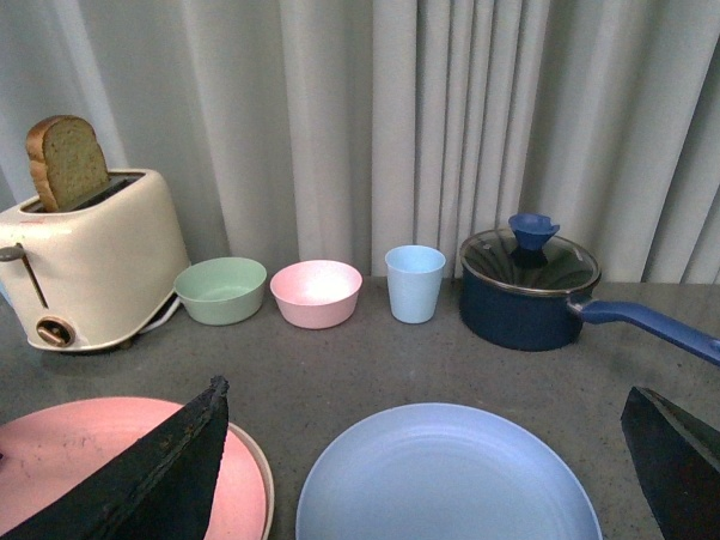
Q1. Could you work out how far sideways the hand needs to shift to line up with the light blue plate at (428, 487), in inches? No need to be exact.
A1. right: 1

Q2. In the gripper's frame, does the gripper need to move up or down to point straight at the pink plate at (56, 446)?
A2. down

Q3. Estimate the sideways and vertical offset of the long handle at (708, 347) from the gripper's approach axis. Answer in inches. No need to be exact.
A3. right: 11, down: 7

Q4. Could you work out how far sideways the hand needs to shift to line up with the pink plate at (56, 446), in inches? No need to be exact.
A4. left: 11

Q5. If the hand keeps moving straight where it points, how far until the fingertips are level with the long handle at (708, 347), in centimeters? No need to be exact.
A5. 27

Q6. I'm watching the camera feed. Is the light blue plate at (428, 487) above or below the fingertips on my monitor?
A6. below

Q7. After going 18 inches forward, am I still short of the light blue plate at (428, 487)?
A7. no

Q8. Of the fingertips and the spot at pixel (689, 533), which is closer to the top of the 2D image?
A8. the fingertips

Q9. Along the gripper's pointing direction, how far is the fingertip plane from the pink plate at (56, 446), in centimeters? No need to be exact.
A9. 21

